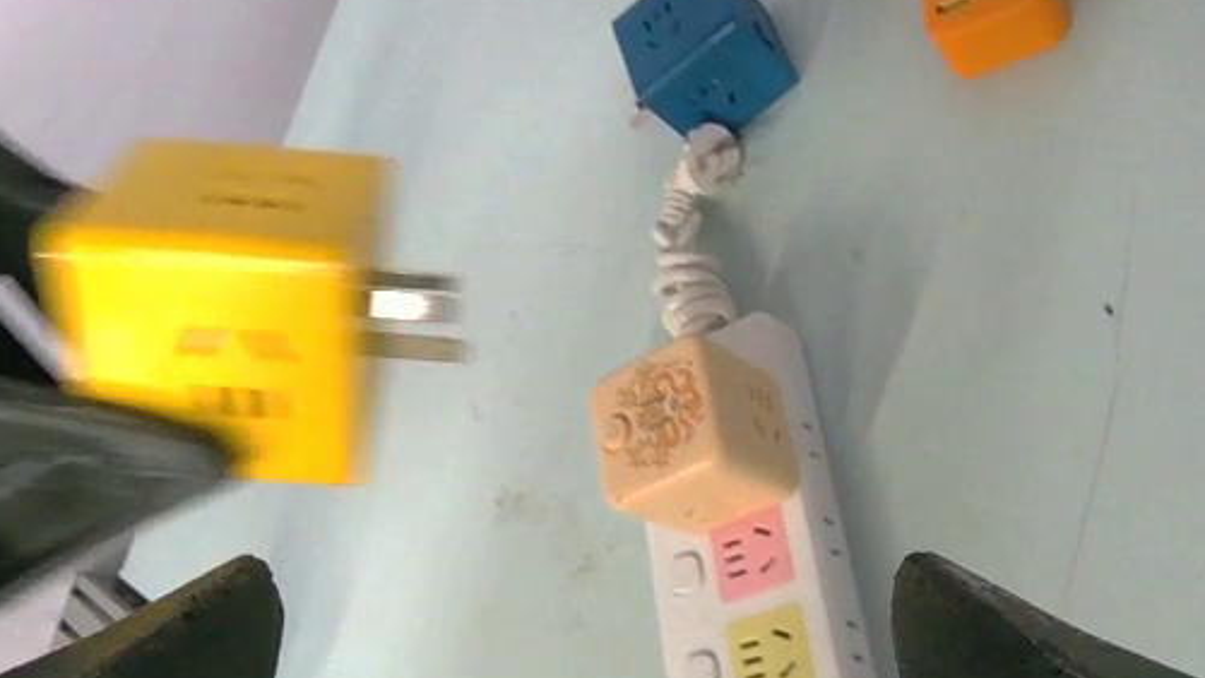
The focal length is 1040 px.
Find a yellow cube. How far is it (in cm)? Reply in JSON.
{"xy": [205, 258], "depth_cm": 20.0}
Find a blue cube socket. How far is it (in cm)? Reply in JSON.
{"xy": [701, 46], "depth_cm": 46.6}
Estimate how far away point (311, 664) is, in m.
0.629
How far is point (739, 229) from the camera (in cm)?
49.8
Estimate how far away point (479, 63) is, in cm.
67.7
